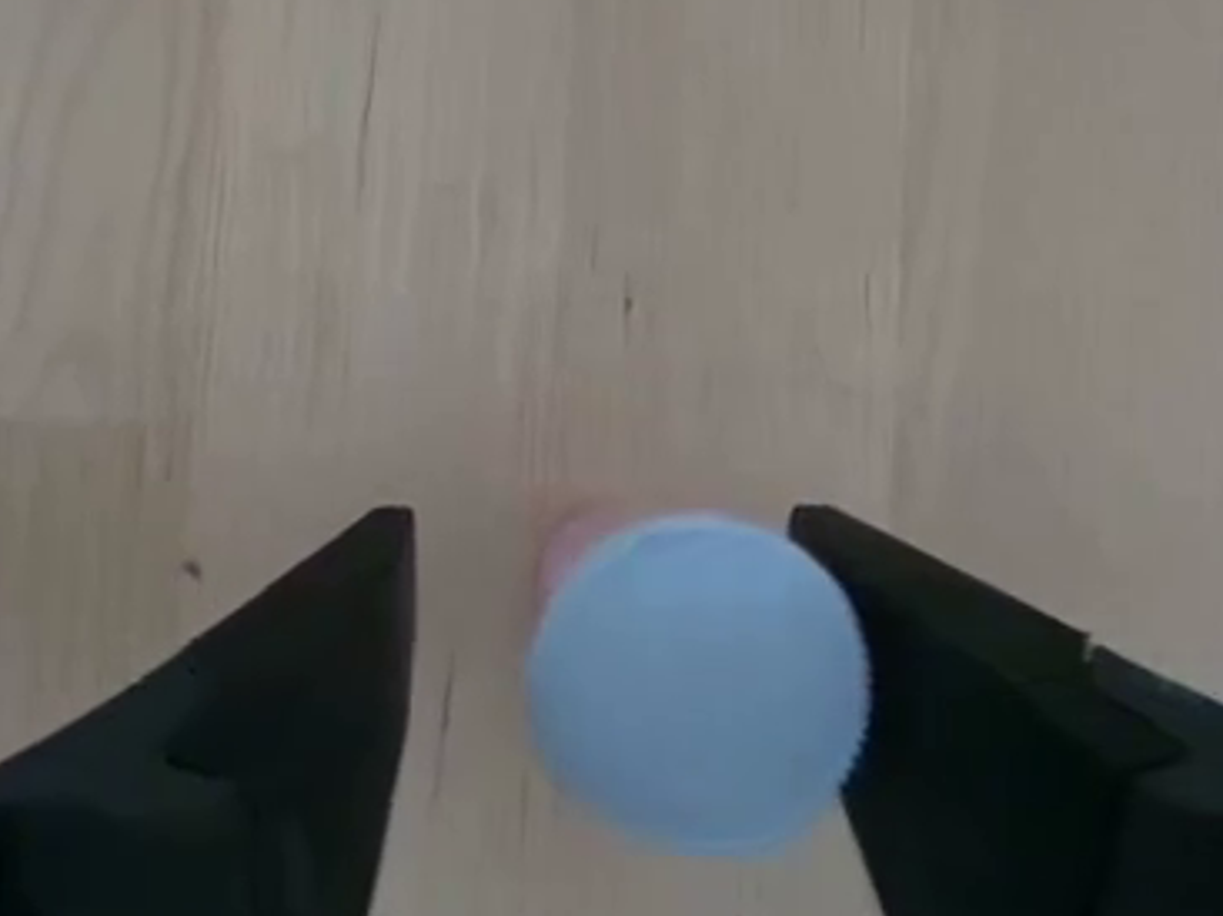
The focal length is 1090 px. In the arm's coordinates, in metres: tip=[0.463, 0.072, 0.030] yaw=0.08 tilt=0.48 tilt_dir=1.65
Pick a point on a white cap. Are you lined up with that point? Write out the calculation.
White cap: pixel (696, 680)
Going straight down, the gripper lands at: (620, 567)
Gap right in the picture ~ 0.004 m
Gap up in the picture ~ -0.007 m
Picture right, in the arm's axes = (cos(yaw), sin(yaw)) = (cos(0.08), sin(0.08)) = (0.997, 0.080)
Picture up, in the arm's axes = (-sin(yaw), cos(yaw)) = (-0.080, 0.997)
Move = gap right * picture right + gap up * picture up = 0.004 * (0.997, 0.080) + (-0.007) * (-0.080, 0.997) = (0.005, -0.007) m
Goal = tip + move = (0.463, 0.072) + (0.005, -0.007) = (0.468, 0.065) m
Distance to move = sqrt(0.005**2 + (-0.007)**2) = 0.009 m
Lined up (within 0.02 m)? 0.009 < 0.02, so yes
